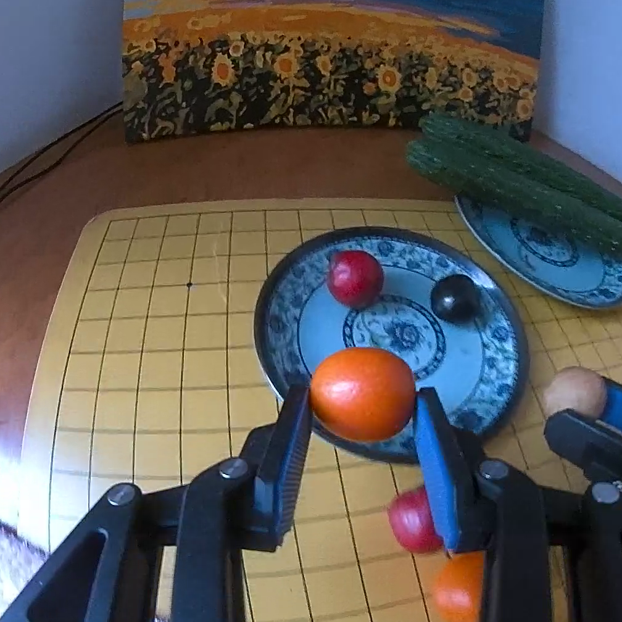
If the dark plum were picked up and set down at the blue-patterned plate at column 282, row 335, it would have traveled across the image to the left.
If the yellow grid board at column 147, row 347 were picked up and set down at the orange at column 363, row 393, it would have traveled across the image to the right.
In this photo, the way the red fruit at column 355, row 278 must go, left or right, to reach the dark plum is right.
